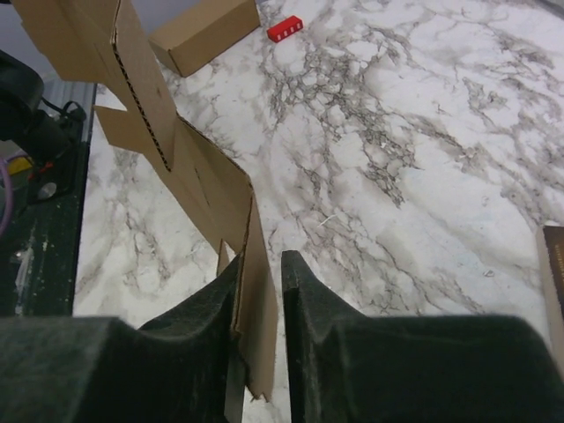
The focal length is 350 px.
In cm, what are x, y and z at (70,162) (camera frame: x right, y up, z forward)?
(-32.4, 7.7, 52.4)

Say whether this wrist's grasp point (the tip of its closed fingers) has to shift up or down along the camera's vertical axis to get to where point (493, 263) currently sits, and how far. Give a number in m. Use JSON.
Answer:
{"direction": "down", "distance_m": 0.028}

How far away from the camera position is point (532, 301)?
11.27 inches

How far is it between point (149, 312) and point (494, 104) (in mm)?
461

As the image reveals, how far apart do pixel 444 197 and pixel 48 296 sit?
0.459 m

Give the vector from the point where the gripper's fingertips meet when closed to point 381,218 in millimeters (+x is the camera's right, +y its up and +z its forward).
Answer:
(108, 13, 212)

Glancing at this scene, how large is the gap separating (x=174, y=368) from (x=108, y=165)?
0.534 meters

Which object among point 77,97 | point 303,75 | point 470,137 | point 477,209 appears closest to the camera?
point 477,209

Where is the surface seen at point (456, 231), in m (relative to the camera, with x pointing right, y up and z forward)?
(0.168, -0.018, 0.335)

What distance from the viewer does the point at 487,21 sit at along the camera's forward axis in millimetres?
499

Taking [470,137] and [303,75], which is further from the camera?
[303,75]

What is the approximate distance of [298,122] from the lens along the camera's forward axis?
46.9cm

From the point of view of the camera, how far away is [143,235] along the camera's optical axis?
421 millimetres

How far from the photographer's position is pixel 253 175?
435 mm

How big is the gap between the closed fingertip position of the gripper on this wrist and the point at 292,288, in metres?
0.052

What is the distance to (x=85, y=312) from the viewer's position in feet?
1.245

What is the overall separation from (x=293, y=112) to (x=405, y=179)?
18.8 cm

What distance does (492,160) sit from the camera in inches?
14.53

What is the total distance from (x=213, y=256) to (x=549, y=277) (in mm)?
312

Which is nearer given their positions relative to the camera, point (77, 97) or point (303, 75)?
point (303, 75)

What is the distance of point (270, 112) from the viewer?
0.494 metres

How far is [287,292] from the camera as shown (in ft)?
0.315

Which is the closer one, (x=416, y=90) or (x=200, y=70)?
(x=416, y=90)

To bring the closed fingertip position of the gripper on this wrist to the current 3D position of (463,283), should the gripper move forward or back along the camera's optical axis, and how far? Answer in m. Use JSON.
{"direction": "forward", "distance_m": 0.158}

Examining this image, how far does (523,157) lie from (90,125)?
62.9 cm

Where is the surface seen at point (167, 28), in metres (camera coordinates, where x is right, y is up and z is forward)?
(-0.203, 0.323, 0.602)

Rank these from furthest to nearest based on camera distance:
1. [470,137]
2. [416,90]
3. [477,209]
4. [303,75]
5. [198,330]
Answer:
[303,75] → [416,90] → [470,137] → [477,209] → [198,330]
